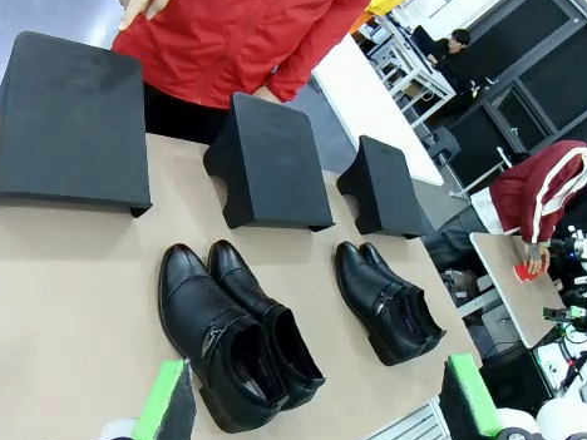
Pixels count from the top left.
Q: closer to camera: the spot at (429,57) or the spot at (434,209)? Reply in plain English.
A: The spot at (434,209), by the look of it.
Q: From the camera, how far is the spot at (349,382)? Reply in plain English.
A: It's roughly 2.4 feet from the lens.
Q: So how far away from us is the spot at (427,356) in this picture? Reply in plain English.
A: 3.1 feet.
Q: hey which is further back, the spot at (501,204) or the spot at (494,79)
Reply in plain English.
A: That would be the spot at (494,79).
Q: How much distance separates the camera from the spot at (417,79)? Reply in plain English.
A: It's roughly 12.9 feet from the lens.
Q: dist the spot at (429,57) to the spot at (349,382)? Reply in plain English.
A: The distance is about 13.4 feet.
